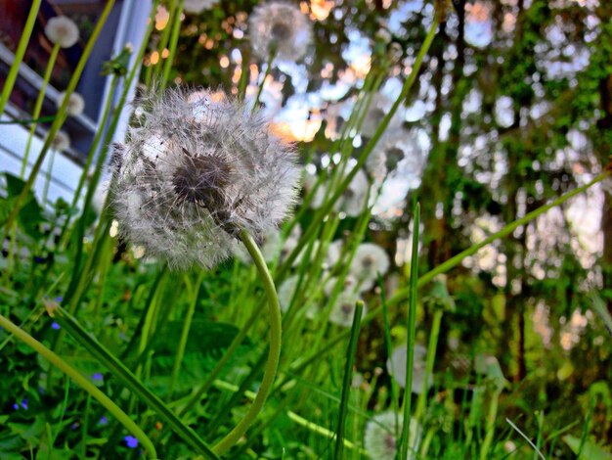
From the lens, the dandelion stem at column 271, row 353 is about 8.5 in away.
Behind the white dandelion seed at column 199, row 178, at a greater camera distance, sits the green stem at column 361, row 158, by 3.8 in.
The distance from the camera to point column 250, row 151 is 9.1 in.
